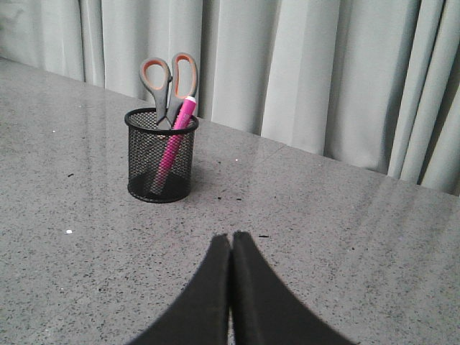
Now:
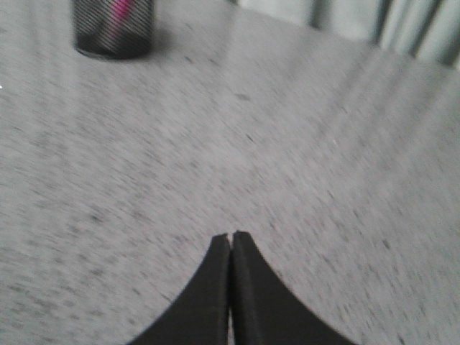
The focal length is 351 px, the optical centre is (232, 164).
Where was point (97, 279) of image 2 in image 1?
out of view
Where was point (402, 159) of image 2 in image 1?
[406, 306]
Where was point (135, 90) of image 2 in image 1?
[175, 233]
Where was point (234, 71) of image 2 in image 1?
[257, 209]
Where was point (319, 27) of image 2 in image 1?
[331, 154]
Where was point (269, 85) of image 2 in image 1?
[286, 223]
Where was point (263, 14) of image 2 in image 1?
[282, 144]
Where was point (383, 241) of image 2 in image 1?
out of view
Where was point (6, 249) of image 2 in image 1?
out of view
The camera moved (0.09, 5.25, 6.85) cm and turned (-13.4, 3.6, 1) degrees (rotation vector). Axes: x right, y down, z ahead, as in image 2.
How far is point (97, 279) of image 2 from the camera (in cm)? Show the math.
In image 1: out of view, so can't triangulate
Depth ~ 16.6 cm
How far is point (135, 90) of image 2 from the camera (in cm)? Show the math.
In image 1: (175, 233)
Lens distortion: small
Corrected for the turn = (175, 233) rotated by (13.4, -3.6, -1) degrees = (154, 152)
Shift in y = 152 - 90 = 62 px
Pixels from centre = 152 - 164 = -12 px
Depth = (focal length * move down - pixels from centre * move ahead) / shift = (351 * 5.25 - (-12) * 6.85) / 62 = (1842.75 - (-82.2)) / 62 = 1924.95 / 62 = 31.0 cm
